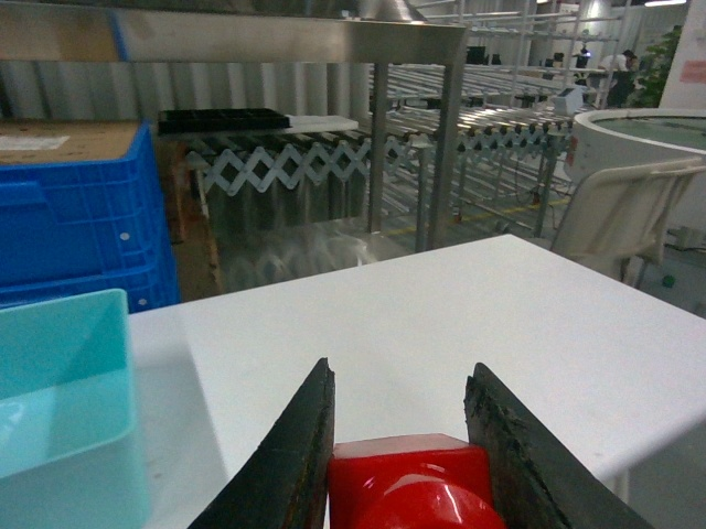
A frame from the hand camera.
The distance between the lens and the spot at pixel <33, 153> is 64 cm.
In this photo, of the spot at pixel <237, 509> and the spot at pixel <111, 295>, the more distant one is the spot at pixel <111, 295>.
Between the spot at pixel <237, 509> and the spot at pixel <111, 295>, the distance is 47 cm.
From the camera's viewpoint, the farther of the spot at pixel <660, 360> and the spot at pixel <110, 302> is the spot at pixel <660, 360>.
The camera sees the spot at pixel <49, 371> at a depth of 47 cm.
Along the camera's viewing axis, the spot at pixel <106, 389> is 47 cm out.
